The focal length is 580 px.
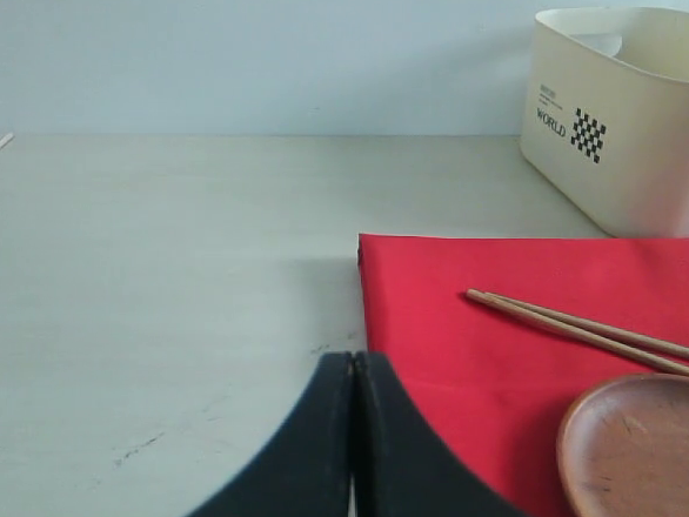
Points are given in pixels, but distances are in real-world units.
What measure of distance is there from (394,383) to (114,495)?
9.70 inches

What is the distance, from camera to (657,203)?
0.45m

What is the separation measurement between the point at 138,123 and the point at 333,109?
214 mm

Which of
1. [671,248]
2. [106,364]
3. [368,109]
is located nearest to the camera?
[106,364]

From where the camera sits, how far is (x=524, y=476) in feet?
0.97

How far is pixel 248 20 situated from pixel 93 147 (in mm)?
218

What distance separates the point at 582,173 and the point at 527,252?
0.11 metres

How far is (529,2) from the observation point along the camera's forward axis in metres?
0.57

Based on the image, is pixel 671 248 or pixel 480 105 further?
pixel 480 105

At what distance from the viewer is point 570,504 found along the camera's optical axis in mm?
267

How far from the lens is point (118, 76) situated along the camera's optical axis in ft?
1.97

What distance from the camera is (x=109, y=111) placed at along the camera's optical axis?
0.62 m

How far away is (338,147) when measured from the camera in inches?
24.80

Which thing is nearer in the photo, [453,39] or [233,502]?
[233,502]

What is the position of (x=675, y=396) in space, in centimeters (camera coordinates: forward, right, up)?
(32.5, 18.4, -7.7)

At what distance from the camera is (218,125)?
0.64 meters

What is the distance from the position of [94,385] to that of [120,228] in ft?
0.59

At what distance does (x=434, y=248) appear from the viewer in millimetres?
444

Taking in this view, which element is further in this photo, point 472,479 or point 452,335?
point 452,335

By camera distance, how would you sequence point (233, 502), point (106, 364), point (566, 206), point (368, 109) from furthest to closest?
point (368, 109)
point (566, 206)
point (106, 364)
point (233, 502)

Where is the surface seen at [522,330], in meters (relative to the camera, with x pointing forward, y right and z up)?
(0.380, 0.117, -0.047)

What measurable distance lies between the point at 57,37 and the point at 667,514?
62.8 centimetres

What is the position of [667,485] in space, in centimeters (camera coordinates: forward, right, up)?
(28.6, 15.7, -11.1)
